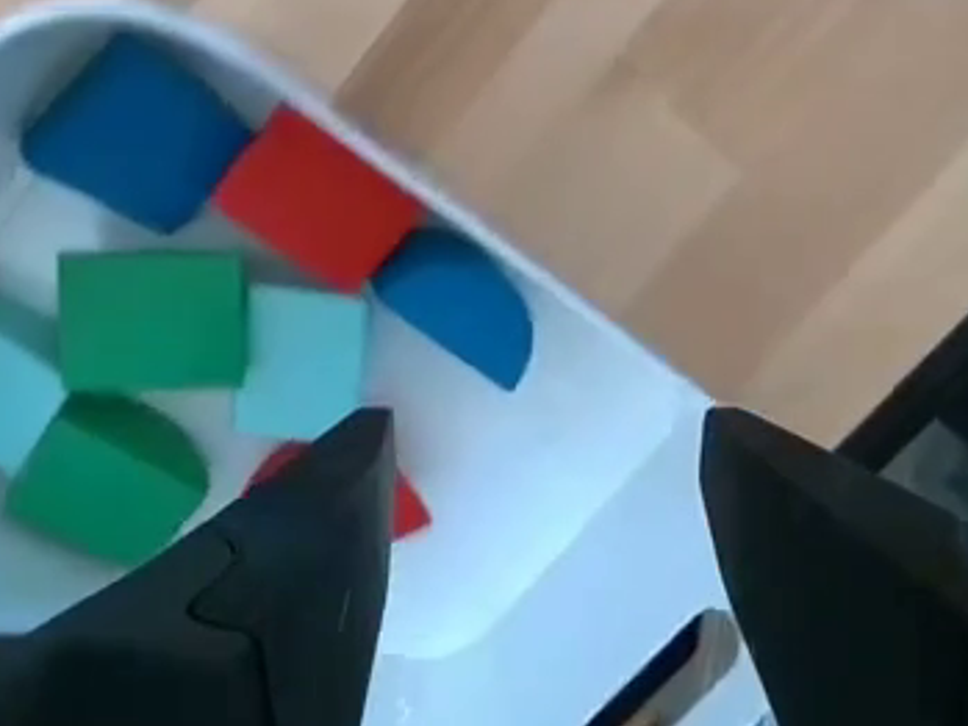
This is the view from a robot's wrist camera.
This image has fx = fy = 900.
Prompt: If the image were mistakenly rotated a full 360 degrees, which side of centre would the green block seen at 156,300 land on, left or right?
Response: left

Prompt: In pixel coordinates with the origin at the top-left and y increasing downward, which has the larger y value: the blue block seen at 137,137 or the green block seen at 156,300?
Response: the green block

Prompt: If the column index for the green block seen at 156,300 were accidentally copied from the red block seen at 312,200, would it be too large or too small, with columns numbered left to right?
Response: too large

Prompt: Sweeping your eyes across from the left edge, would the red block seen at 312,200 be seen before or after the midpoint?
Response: before

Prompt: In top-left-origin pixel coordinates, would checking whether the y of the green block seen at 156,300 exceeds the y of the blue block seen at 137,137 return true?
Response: yes

